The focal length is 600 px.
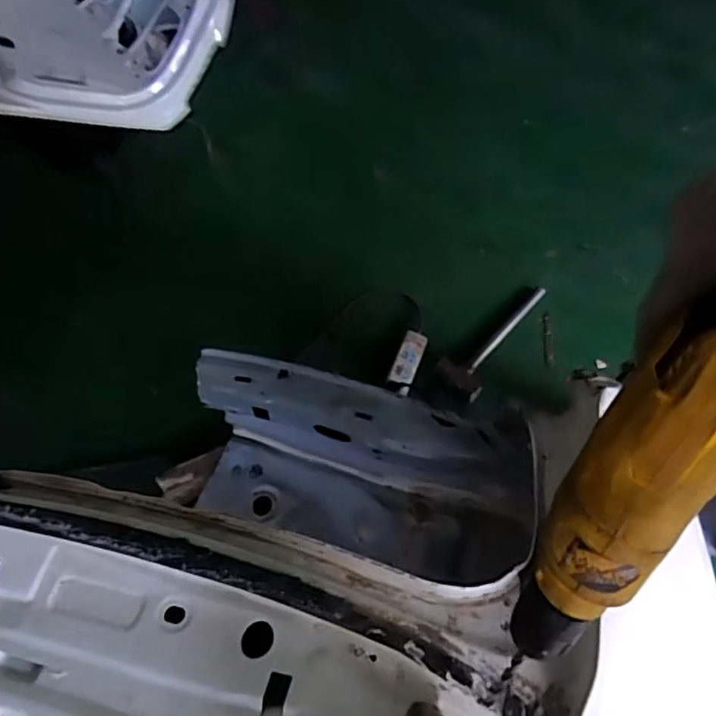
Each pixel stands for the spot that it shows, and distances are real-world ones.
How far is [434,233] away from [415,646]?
1.328 metres

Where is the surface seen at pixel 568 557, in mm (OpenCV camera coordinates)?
(105, 98, 289)

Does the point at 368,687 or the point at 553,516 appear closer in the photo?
the point at 553,516

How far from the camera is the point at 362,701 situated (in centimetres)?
39.2

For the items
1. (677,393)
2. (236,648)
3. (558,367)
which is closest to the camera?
(677,393)

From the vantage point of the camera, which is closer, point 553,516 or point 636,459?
point 636,459

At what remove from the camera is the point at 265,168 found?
1.823 meters

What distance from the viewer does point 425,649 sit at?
1.337 feet

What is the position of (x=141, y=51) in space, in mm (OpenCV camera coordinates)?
(-639, -922, 1875)

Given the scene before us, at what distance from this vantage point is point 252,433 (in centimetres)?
125.2

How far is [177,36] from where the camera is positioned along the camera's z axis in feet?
6.046

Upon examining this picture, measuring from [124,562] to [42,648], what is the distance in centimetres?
8.0

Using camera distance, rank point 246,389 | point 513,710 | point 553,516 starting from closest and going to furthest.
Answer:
point 553,516 < point 513,710 < point 246,389

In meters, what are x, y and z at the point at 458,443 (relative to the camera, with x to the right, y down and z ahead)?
(0.153, 0.126, 0.876)

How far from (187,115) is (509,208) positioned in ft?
3.060

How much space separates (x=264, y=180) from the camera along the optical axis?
1696 millimetres

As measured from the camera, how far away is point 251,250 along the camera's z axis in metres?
1.817

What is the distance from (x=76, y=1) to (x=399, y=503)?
207.2 centimetres

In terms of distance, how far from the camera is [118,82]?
66.79 inches

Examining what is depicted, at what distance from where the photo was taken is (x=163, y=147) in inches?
66.34

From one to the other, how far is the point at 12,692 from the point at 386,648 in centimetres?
27.9

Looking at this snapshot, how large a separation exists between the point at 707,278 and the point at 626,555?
134 millimetres

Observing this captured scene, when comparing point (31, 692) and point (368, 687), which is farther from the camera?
point (31, 692)
